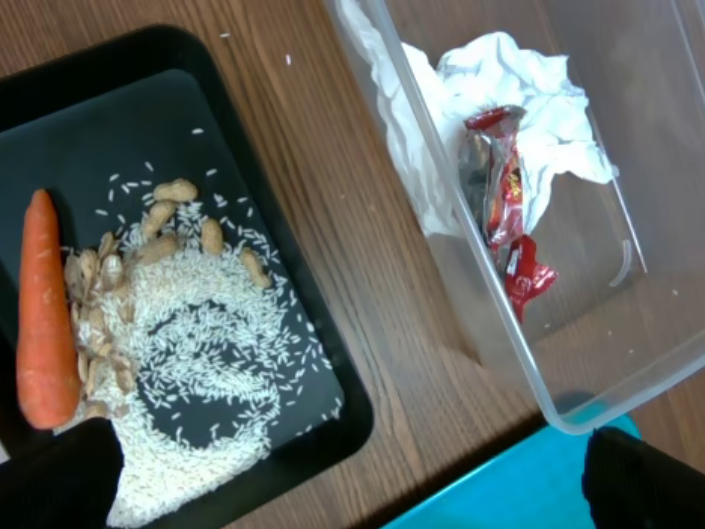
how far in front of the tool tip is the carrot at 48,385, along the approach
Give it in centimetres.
14.3 centimetres
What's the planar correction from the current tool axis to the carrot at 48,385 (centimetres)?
16.9 centimetres to the left and 10.2 centimetres down
